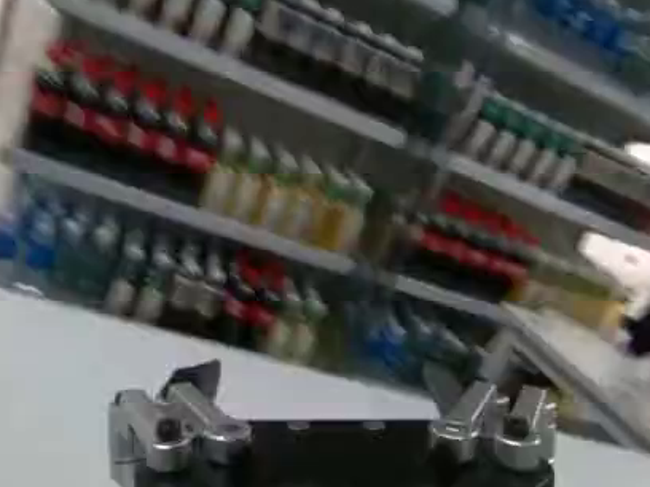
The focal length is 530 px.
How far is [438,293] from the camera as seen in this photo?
1.51 metres

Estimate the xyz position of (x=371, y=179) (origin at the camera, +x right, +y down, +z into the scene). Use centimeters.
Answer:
(12.4, -17.4, 142.3)

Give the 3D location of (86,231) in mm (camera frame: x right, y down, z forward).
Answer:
(-586, -29, 1252)

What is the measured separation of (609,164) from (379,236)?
2.517 ft

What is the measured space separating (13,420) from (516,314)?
48.04 inches

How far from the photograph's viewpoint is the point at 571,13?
56.27 inches

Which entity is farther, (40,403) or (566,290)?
(566,290)

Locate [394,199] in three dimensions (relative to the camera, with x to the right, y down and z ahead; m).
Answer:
(0.170, -0.110, 1.326)

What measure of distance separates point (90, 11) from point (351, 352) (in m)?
1.01

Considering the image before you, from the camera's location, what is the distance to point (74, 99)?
3.686ft

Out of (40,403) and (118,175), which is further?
(118,175)

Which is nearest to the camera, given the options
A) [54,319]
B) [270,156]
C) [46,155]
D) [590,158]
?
[54,319]

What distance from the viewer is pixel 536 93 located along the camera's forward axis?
1.72 m

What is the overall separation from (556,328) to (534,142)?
52.4 centimetres

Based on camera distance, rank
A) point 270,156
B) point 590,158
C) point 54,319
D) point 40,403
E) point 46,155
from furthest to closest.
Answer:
1. point 590,158
2. point 270,156
3. point 46,155
4. point 54,319
5. point 40,403

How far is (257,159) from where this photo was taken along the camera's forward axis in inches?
50.26

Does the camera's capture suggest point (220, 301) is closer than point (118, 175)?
No

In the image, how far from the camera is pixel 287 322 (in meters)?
1.43

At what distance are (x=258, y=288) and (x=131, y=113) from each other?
0.54 m

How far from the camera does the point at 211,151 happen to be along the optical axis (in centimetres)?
124.6

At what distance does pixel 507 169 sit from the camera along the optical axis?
1.51 metres

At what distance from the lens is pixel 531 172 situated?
152.9cm

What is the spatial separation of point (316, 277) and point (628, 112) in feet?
3.46
